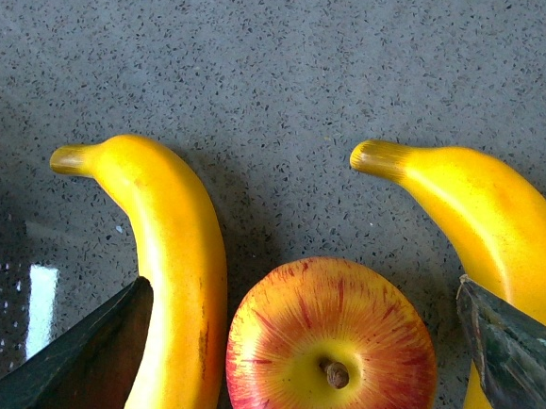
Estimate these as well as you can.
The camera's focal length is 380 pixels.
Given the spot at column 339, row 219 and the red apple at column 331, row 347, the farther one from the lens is the spot at column 339, row 219.
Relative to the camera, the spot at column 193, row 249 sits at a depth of 156 mm.
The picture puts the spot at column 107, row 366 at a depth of 77 mm.
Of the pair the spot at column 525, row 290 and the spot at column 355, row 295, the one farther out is the spot at column 525, row 290.
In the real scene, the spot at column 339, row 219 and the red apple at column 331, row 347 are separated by 89 mm, point to point.
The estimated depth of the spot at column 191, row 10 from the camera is 240 mm.
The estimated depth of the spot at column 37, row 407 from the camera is 58 mm.
